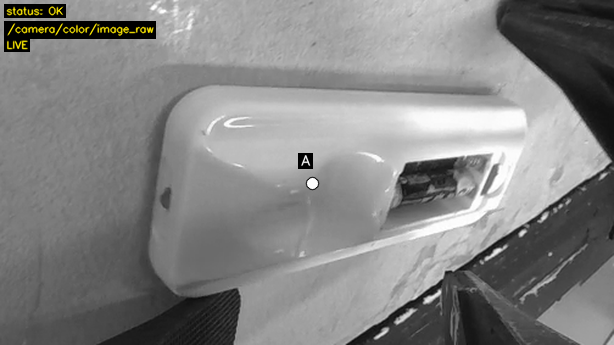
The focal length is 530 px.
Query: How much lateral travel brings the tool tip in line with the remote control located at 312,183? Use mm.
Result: Left: 6mm
